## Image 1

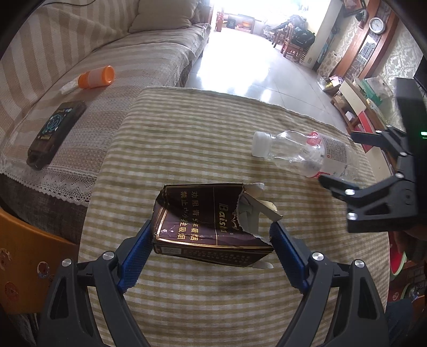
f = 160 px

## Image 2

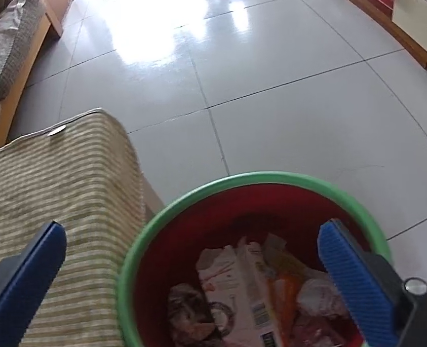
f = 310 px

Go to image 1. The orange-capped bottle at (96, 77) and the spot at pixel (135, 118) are 287 mm apart.
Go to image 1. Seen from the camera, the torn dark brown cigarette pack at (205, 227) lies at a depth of 102 mm.
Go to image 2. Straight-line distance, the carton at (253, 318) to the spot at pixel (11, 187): 342 mm.
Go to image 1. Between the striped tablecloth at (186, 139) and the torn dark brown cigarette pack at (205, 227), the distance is 133 mm.
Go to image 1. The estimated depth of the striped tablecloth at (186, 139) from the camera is 203 mm.
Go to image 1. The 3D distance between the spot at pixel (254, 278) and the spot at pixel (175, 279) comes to 78 mm.
